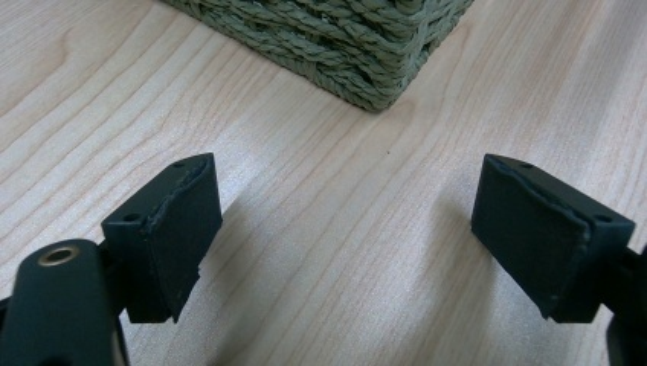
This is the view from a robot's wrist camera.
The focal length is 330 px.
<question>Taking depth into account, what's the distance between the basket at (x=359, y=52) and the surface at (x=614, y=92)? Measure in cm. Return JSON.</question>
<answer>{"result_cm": 10}</answer>
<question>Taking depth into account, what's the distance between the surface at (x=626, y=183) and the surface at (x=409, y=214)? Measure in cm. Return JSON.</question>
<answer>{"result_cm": 7}</answer>
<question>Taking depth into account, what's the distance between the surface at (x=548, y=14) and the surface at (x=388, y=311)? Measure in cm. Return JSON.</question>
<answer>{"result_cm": 14}</answer>
